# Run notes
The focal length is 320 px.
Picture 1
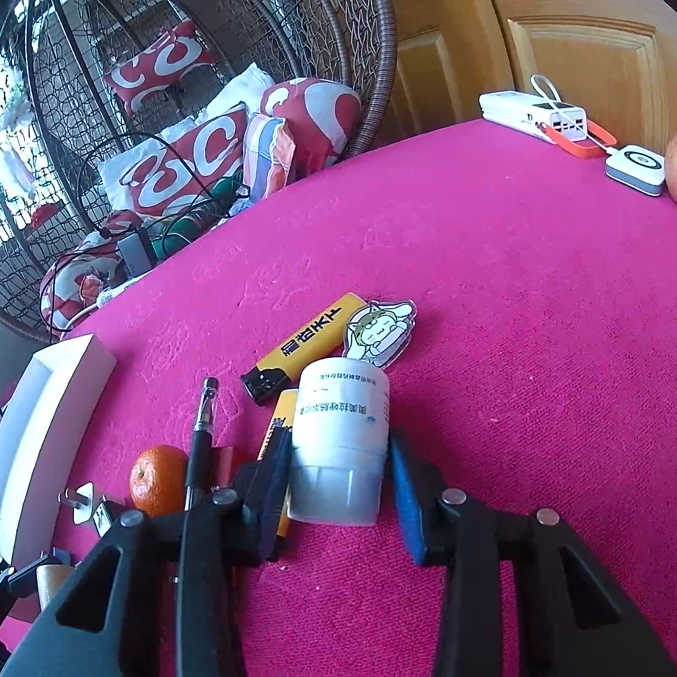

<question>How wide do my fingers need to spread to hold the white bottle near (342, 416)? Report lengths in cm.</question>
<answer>3.3 centimeters</answer>
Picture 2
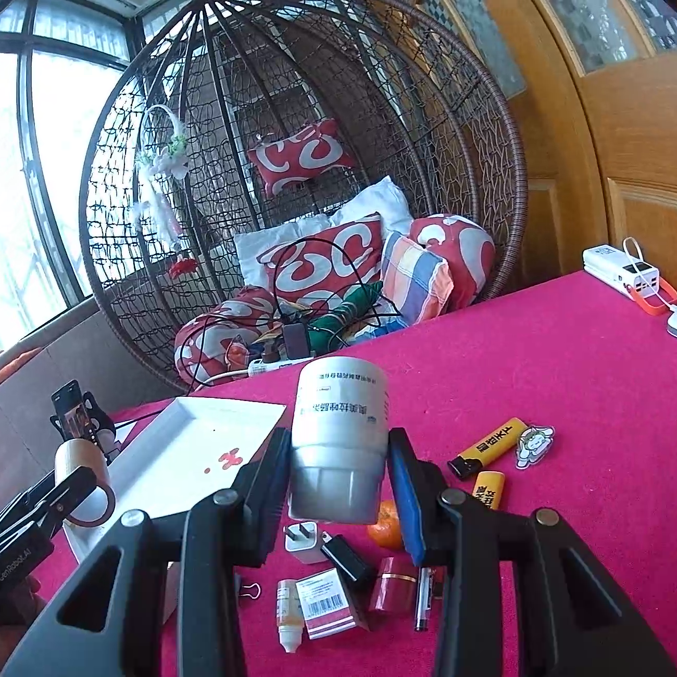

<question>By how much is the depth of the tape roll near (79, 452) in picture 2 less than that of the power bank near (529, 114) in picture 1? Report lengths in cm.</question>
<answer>7.0 centimeters</answer>
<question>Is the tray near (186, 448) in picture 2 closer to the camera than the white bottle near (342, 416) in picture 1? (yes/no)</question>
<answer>no</answer>
